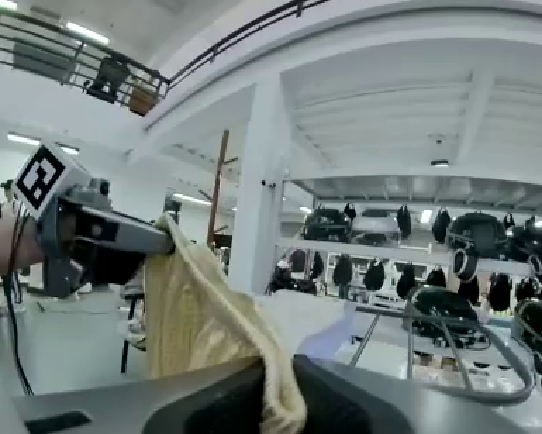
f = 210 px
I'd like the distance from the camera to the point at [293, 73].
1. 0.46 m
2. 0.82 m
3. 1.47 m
3
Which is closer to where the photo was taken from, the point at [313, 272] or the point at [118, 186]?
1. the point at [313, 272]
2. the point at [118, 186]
1
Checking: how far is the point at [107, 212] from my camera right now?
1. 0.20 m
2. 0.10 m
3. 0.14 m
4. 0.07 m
1
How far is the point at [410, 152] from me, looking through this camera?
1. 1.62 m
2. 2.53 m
2
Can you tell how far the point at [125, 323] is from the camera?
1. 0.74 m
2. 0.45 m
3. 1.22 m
3
